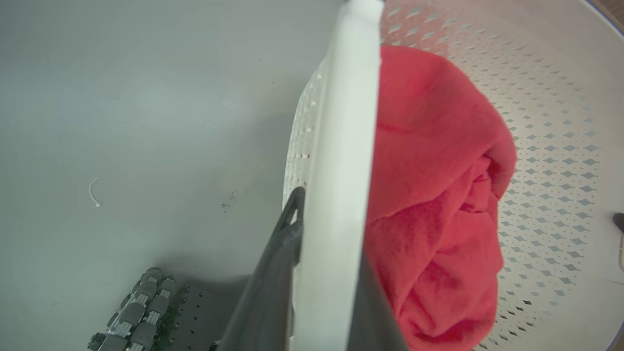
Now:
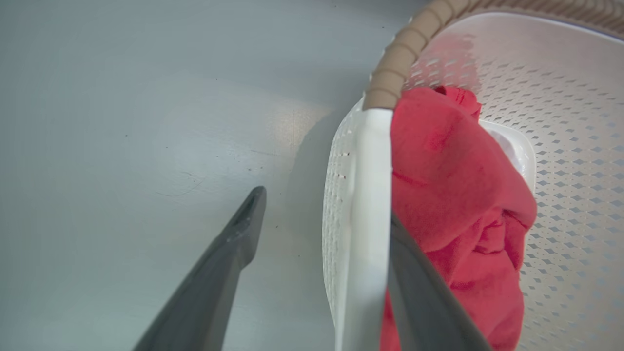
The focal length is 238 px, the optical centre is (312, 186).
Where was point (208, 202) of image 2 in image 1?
[214, 30]
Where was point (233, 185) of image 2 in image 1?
[231, 23]
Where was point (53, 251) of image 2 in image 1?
[107, 42]
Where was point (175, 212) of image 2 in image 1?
[193, 32]
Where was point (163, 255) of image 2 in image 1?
[182, 61]
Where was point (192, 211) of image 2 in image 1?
[203, 34]
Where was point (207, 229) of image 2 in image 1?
[212, 49]
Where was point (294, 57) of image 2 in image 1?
out of view
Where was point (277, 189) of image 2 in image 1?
[258, 33]
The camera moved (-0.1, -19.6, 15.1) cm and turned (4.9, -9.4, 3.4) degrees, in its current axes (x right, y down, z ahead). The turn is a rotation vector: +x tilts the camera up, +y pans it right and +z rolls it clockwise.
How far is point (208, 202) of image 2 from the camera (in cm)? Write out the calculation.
In image 1: (214, 30)
Lens distortion: small
Corrected for the turn = (214, 30) rotated by (-4.9, 9.4, -3.4) degrees = (253, 69)
Shift in y = 69 - 202 = -133 px
Pixels from centre = 69 - 186 = -117 px
Depth = (focal length · move down - pixels from centre · move ahead) / shift = (238 · (-19.6) - (-117) · 15.1) / (-133) = (-4664.8 - (-1766.7)) / (-133) = -2898.1 / (-133) = 21.8 cm
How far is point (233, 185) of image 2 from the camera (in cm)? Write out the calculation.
In image 1: (231, 23)
Lens distortion: small
Corrected for the turn = (231, 23) rotated by (-4.9, 9.4, -3.4) degrees = (268, 61)
Shift in y = 61 - 185 = -124 px
Pixels from centre = 61 - 186 = -125 px
Depth = (focal length · move down - pixels from centre · move ahead) / shift = (238 · (-19.6) - (-125) · 15.1) / (-124) = (-4664.8 - (-1887.5)) / (-124) = -2777.3 / (-124) = 22.4 cm
